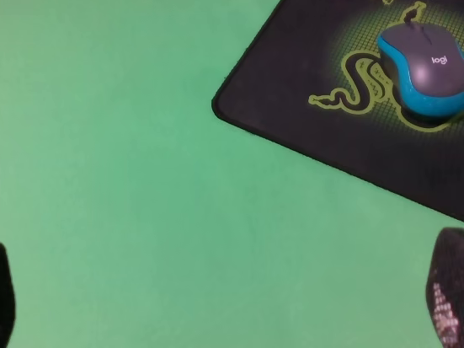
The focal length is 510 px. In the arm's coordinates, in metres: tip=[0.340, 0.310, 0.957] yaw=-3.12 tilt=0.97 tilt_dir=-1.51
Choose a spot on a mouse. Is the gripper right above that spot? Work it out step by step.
Mouse: at (422, 57)
Going straight down, the gripper lands: below the picture
Error right in the picture ~ 0.160 m
Error up in the picture ~ 0.228 m
Picture right, in the arm's axes = (cos(yaw), sin(yaw)) = (cos(-3.12), sin(-3.12)) = (-1.000, -0.022)
Picture up, in the arm's axes = (-sin(yaw), cos(yaw)) = (0.022, -1.000)
Move = error right * picture right + error up * picture up = 0.160 * (-1.000, -0.022) + 0.228 * (0.022, -1.000) = (-0.155, -0.232) m
Target = tip + move = (0.340, 0.310) + (-0.155, -0.232) = (0.185, 0.078) m
Length of the move = sqrt((-0.155)**2 + (-0.232)**2) = 0.279 m
Lined up (within 0.02 m)? 0.279 >= 0.02, so no
